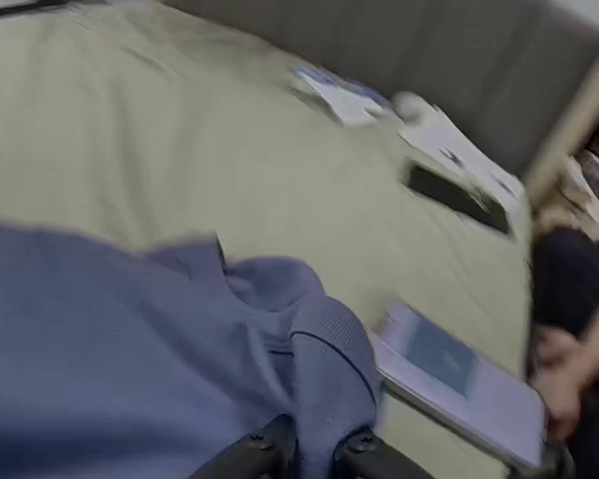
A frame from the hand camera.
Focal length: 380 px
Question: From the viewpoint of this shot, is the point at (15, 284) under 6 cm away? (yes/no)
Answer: no

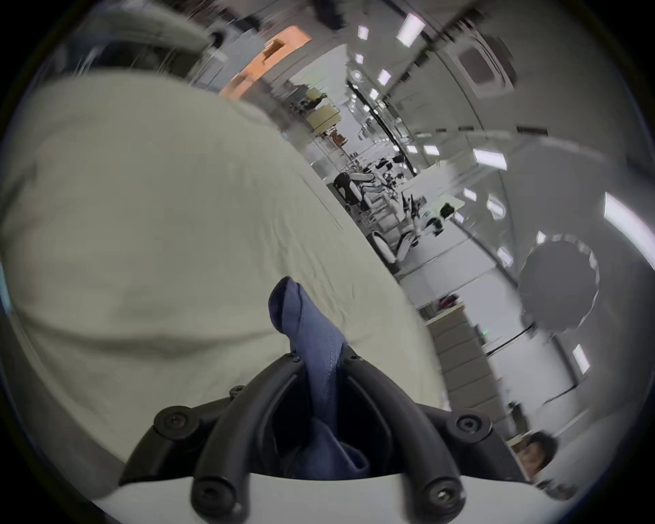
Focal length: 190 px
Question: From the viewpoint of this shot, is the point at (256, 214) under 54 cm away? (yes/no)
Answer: yes

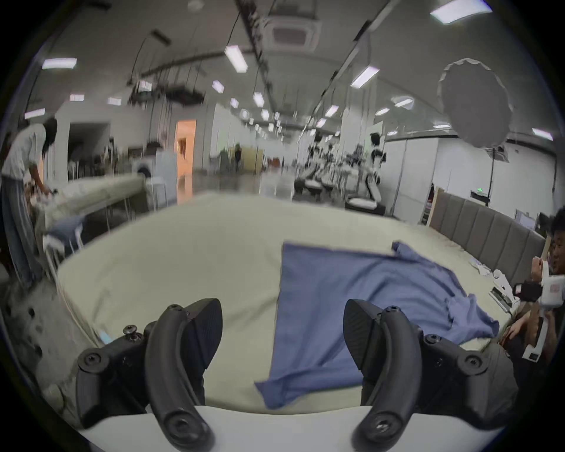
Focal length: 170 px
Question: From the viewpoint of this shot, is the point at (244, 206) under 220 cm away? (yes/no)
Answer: yes

